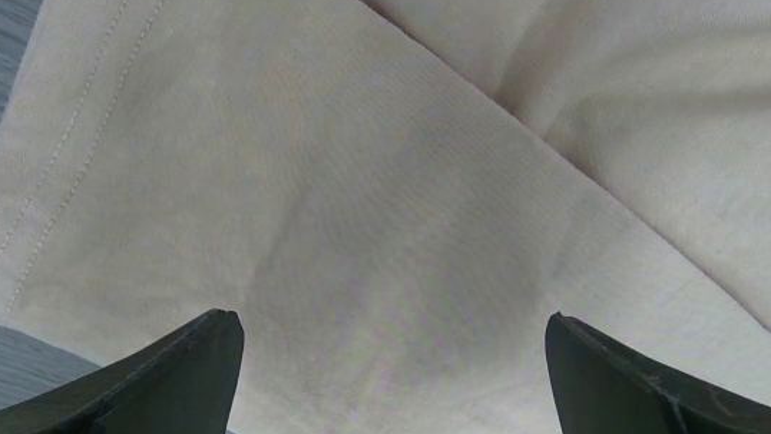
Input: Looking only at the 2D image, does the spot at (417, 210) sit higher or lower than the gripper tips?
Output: higher
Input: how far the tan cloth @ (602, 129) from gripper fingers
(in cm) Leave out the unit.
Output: 8.0
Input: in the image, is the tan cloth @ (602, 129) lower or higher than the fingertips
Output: higher
